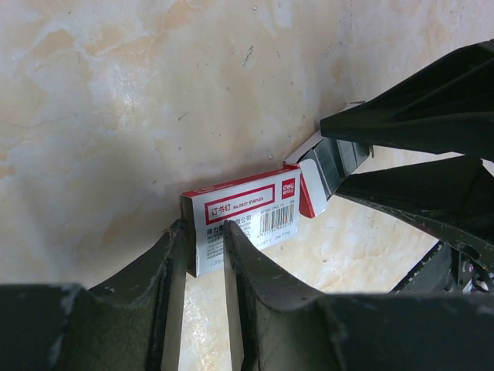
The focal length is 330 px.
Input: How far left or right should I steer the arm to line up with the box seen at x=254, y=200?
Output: right: 2.4 centimeters
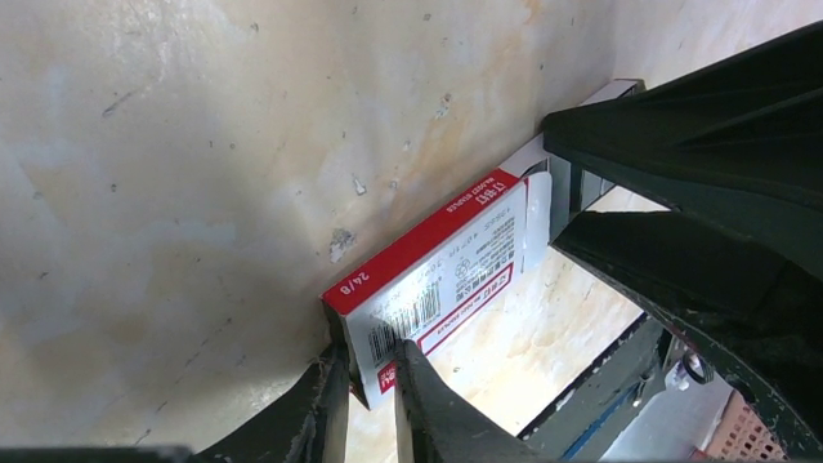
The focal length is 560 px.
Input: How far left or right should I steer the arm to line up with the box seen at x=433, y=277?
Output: right: 1.7 centimeters
